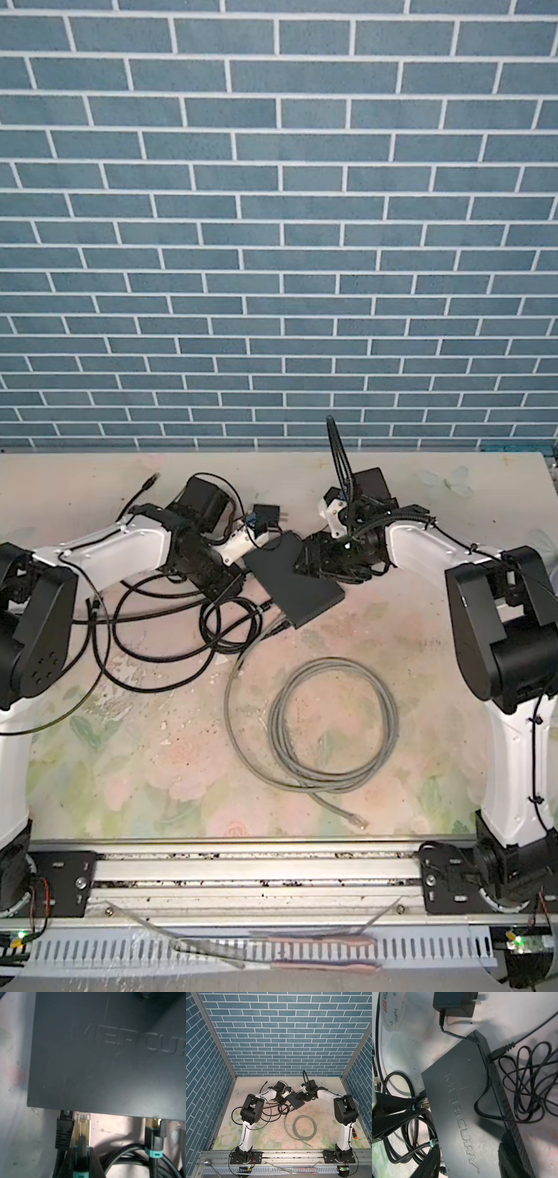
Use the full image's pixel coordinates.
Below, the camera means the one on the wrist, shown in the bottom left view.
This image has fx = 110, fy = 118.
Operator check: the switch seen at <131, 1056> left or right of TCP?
right

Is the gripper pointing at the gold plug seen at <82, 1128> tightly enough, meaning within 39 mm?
yes

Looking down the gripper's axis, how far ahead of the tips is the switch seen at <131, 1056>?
about 24 mm

